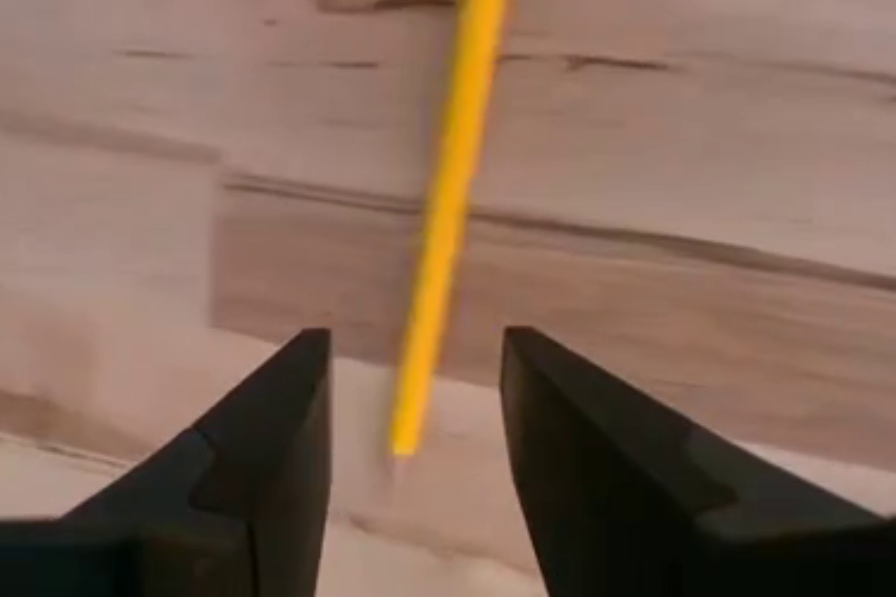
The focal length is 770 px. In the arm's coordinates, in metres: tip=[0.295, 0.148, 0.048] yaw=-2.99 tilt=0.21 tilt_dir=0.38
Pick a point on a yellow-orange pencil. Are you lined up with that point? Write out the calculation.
Yellow-orange pencil: pixel (443, 210)
Spot straight below the gripper: (461, 213)
Gap right in the picture ≈ -0.004 m
Gap up in the picture ≈ 0.001 m
Picture right, in the arm's axes = (cos(yaw), sin(yaw)) = (cos(-2.99), sin(-2.99)) = (-0.989, -0.151)
Picture up, in the arm's axes = (-sin(yaw), cos(yaw)) = (0.151, -0.989)
Move = gap right × picture right + gap up × picture up = -0.004 × (-0.989, -0.151) + 0.001 × (0.151, -0.989) = (0.004, 0.000) m
Goal = tip + move = (0.295, 0.148) + (0.004, 0.000) = (0.299, 0.148) m
Length of the move = √(0.004² + 0.000²) = 0.004 m
Lined up (within 0.02 m)? 0.004 < 0.02, so yes
